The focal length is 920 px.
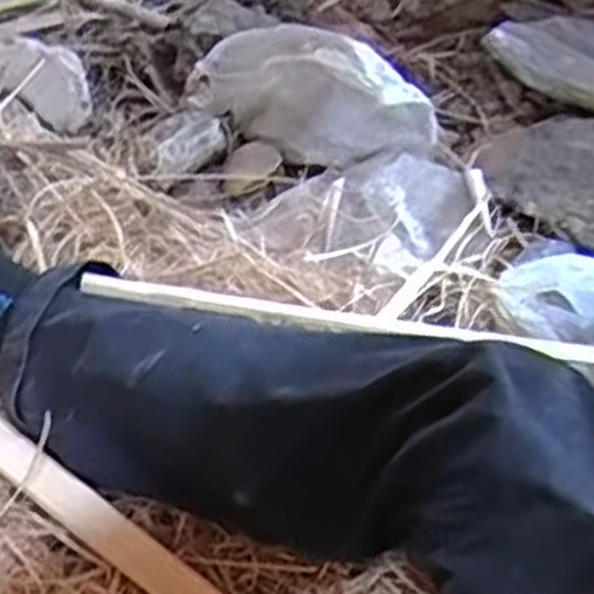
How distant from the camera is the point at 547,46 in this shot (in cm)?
101.0

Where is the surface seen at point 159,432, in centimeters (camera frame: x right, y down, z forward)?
(-8.7, 8.6, 57.5)

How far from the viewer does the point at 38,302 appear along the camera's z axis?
0.636 m

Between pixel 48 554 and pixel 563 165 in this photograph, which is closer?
pixel 48 554

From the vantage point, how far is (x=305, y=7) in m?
1.132

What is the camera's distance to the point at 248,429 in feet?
1.824

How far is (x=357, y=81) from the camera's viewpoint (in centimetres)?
89.2

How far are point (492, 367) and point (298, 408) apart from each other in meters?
0.115

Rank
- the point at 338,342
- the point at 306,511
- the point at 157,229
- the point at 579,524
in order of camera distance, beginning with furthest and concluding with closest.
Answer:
the point at 157,229
the point at 338,342
the point at 306,511
the point at 579,524

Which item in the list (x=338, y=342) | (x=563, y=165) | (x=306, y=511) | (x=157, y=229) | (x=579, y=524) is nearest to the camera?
(x=579, y=524)

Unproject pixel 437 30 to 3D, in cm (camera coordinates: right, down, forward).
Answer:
(16.5, -31.4, 113.7)

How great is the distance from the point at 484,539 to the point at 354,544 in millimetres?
83

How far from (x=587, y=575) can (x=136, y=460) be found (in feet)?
0.905

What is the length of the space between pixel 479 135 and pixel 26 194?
0.493 metres

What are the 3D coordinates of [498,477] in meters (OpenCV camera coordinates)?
(0.111, 0.100, 0.515)

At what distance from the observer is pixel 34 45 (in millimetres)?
938

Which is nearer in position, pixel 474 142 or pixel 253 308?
pixel 253 308

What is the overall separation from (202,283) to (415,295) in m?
0.176

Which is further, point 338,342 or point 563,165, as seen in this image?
point 563,165

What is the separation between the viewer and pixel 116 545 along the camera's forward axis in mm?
586

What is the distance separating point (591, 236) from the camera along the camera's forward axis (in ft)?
3.060

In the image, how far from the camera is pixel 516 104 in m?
1.066

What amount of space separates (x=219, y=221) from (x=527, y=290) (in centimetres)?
26.8
